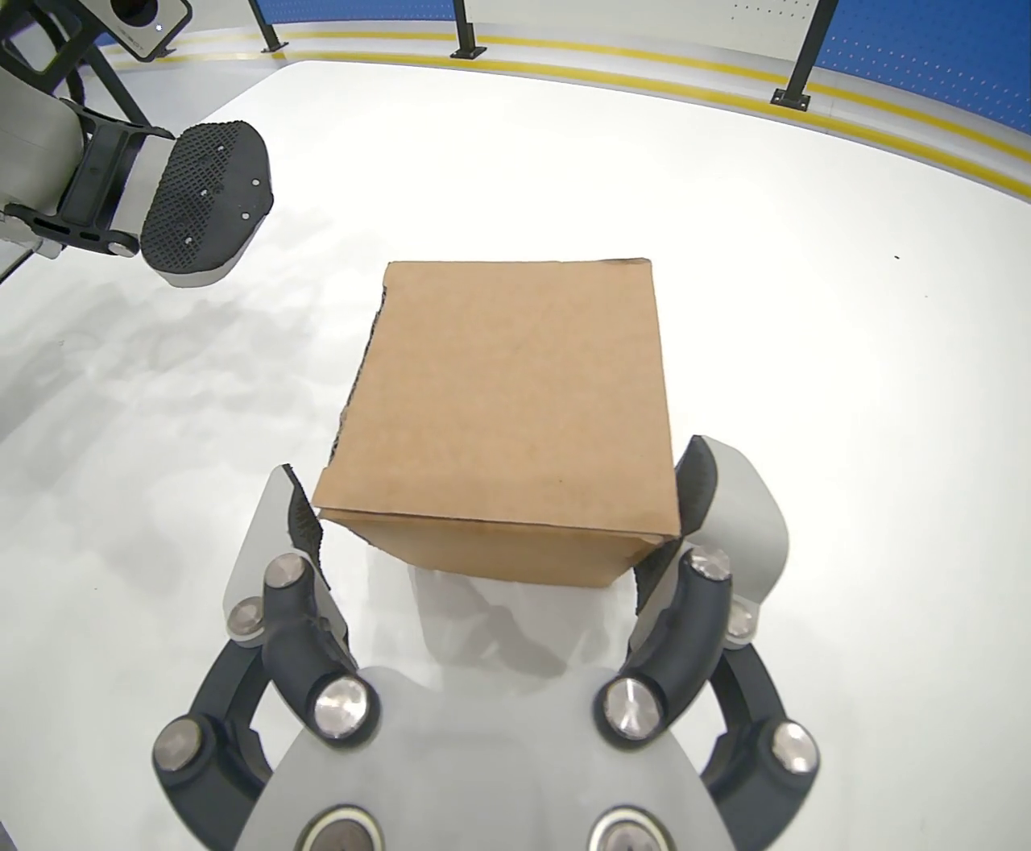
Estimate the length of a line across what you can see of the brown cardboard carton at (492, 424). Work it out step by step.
Actual size: about 8.1 cm
Endpoints: (339, 426), (669, 422)
Size in pixels = sqrt((669 - 339)^2 + (426 - 422)^2) = 330 px
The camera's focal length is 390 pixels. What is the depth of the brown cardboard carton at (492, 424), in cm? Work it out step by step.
Distance from the camera = focal length * actual size / size in pixels = 390 * 8.1 / 330 = 9.6 cm
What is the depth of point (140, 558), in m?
0.174
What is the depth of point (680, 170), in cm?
27.8
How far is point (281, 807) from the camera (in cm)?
4.7
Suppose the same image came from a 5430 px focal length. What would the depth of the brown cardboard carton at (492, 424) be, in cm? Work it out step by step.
Distance from the camera = focal length * actual size / size in pixels = 5430 * 8.1 / 330 = 133.3 cm
